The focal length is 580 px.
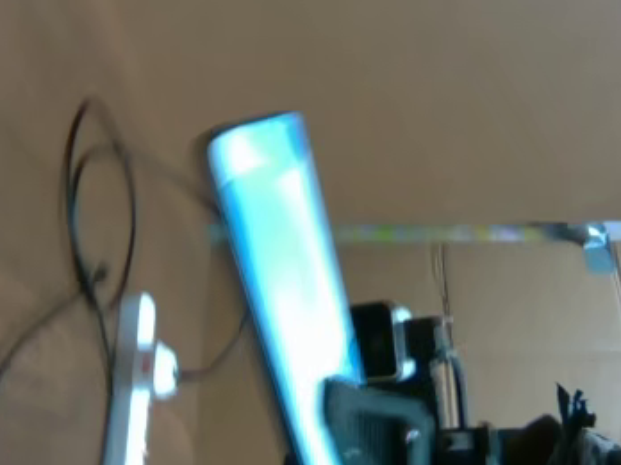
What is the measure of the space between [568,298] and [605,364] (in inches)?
4.88

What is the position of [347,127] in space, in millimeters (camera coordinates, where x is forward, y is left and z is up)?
(861, -50, 152)

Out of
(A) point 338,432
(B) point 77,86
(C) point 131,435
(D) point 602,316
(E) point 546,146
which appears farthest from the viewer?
(D) point 602,316

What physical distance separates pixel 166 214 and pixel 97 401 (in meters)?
0.33

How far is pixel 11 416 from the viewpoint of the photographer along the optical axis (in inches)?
14.98

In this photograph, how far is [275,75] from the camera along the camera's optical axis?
0.77 metres

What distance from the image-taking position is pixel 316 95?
0.80m

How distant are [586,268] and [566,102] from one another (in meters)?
0.40

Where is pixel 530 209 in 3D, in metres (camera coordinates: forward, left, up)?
(1.053, -0.375, 0.039)

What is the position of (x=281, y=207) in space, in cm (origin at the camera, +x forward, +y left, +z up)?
(20.7, 1.1, 0.9)

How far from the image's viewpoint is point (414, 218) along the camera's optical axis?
1093mm

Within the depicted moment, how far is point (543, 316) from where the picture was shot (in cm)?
106.1

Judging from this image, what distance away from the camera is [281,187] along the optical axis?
20.8cm

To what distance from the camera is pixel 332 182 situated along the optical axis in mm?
991

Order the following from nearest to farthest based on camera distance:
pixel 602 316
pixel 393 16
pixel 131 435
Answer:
pixel 131 435, pixel 393 16, pixel 602 316

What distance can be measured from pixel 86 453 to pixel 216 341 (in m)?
0.55

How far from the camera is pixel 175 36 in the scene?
700mm

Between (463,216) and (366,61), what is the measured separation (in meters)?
0.43

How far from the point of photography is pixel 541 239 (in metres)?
1.12

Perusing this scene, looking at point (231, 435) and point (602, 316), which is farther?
point (602, 316)

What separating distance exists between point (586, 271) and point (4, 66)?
1.01 metres

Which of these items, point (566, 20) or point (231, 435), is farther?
point (231, 435)
